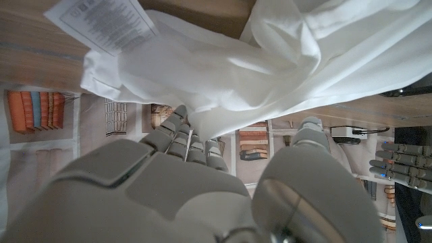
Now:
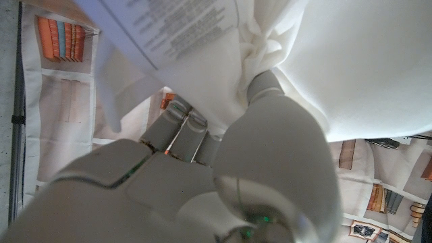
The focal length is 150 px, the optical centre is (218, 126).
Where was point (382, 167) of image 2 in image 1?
[354, 162]
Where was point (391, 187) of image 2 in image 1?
[365, 177]
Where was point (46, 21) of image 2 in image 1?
[18, 93]
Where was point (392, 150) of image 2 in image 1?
[356, 146]
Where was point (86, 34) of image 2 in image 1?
[65, 99]
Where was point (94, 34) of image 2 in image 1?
[75, 98]
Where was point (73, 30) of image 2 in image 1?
[50, 97]
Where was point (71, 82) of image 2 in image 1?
[49, 151]
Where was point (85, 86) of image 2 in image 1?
[67, 152]
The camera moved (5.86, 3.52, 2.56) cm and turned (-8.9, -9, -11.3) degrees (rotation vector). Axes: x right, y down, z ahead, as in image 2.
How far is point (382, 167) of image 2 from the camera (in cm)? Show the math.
In image 1: (354, 162)
Lens distortion: small
Corrected for the turn = (354, 162) rotated by (8.9, 9, 11.3) degrees = (387, 174)
Shift in y = 174 - 167 = 7 px, too small to triangulate
Depth ≈ 64.0 cm
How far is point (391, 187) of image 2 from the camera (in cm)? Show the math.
In image 1: (365, 177)
Lens distortion: small, but non-square pixels can throw off triangulation
Depth ≈ 64.3 cm
